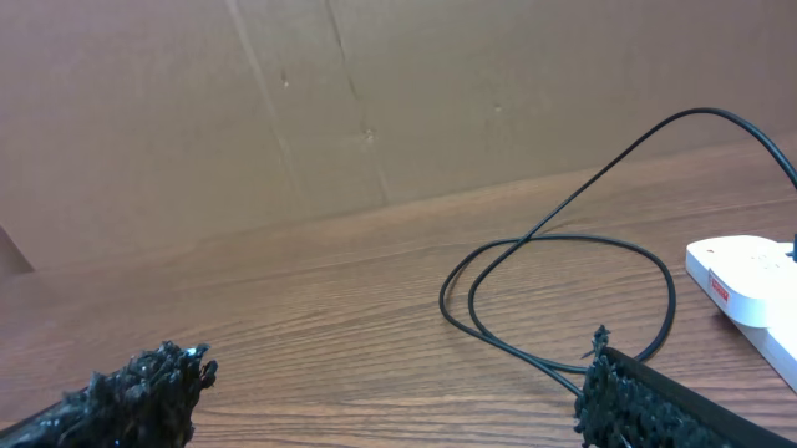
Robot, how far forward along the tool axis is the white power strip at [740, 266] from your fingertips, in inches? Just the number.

7.1

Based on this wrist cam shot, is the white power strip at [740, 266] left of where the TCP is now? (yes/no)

no

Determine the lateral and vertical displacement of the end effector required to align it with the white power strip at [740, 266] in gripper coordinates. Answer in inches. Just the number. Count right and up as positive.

[9.7, -3.1]

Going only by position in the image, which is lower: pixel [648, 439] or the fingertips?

pixel [648, 439]

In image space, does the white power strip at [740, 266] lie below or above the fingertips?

above

